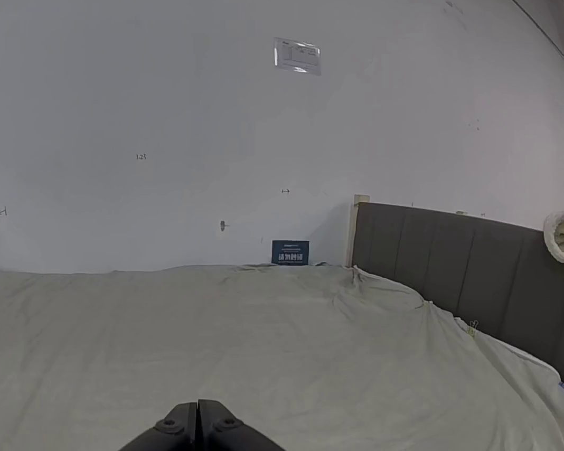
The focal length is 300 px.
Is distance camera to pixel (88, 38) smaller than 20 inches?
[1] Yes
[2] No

[2]

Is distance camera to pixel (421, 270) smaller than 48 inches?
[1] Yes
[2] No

[1]

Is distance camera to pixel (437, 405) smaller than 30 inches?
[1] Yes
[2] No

[1]

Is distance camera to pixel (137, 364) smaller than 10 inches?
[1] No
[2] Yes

[1]

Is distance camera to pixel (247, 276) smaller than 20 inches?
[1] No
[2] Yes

[1]

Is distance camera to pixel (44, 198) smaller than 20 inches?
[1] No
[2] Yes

[1]

